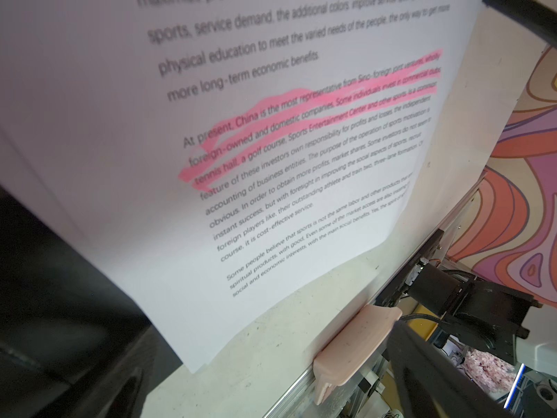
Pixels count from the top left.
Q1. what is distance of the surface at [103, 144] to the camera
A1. 0.059 metres

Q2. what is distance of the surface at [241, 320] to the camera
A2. 0.141 metres

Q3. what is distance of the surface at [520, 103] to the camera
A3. 0.449 metres

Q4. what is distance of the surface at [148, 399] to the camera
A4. 0.116 metres

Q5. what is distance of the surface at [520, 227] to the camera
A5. 0.540 metres

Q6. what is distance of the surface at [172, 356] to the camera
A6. 0.113 metres

